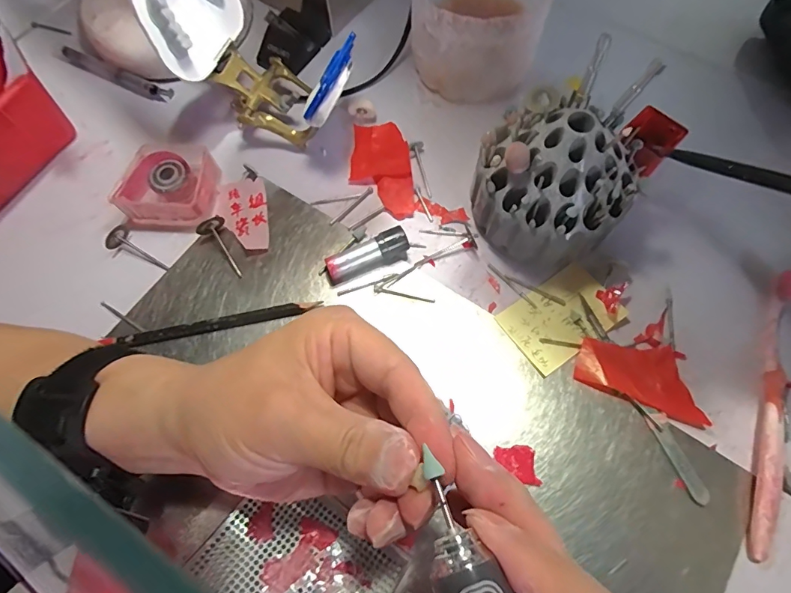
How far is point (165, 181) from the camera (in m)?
0.315
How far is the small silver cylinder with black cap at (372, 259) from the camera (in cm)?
30.9
